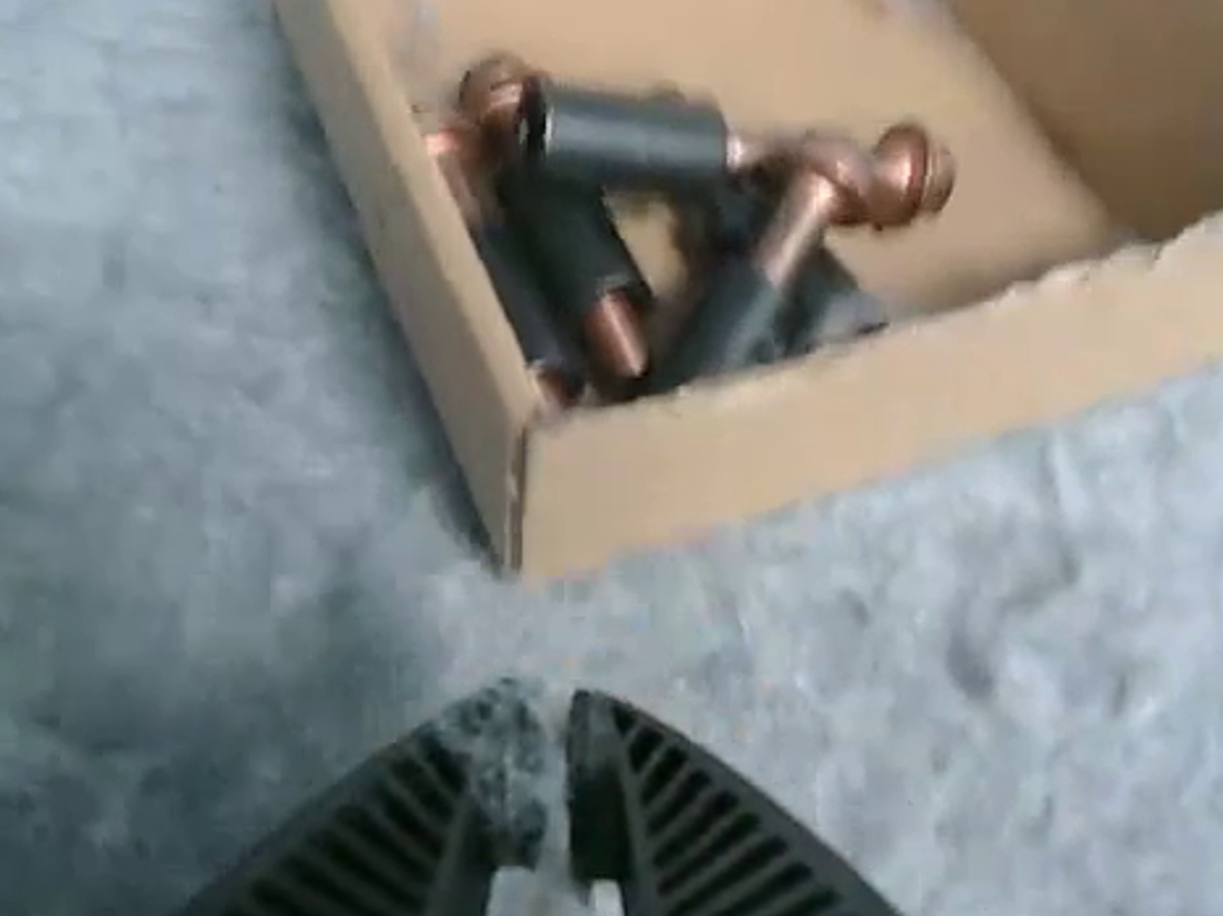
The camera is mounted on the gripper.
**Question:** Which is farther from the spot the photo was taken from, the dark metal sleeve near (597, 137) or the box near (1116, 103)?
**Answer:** The farther one is the box.

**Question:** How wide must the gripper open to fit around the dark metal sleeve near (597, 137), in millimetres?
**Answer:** Roughly 16 millimetres.

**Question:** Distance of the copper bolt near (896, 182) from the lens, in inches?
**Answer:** It's roughly 8.8 inches from the lens.

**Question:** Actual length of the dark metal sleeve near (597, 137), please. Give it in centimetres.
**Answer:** It comes to about 3.7 centimetres.

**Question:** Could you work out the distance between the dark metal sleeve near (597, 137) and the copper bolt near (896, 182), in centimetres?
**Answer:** It's about 6.0 centimetres.

